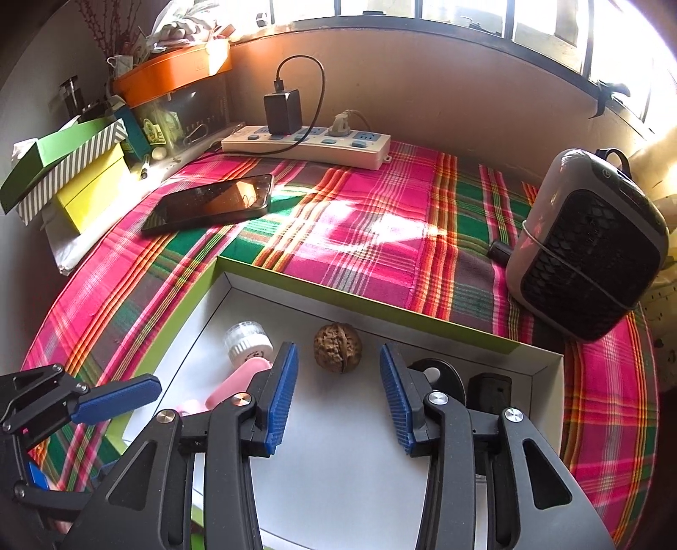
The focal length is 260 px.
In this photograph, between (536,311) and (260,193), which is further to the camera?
(260,193)

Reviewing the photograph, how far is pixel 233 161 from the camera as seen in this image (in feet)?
1.11

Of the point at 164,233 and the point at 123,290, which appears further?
the point at 164,233

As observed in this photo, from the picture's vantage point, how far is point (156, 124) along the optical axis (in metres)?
0.35

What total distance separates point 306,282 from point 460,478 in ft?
0.41

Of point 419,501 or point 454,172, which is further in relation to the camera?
point 454,172

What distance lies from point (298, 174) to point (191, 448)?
29.9 centimetres

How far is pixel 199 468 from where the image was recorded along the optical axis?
11.0 centimetres

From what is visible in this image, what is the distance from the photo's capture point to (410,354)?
154 millimetres

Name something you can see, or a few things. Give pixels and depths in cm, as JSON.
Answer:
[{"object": "walnut", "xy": [337, 353], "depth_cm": 13.6}]

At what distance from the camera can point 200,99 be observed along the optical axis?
1.204ft

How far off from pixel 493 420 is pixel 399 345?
9.3 centimetres

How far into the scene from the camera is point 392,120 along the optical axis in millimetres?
369

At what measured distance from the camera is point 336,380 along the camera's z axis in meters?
0.15

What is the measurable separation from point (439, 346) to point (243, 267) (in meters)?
0.13

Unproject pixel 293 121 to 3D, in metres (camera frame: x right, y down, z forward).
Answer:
(-0.062, -0.229, 0.314)

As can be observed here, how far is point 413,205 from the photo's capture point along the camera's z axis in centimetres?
25.4

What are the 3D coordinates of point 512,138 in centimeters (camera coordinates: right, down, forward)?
(27.3, -22.7, 29.0)
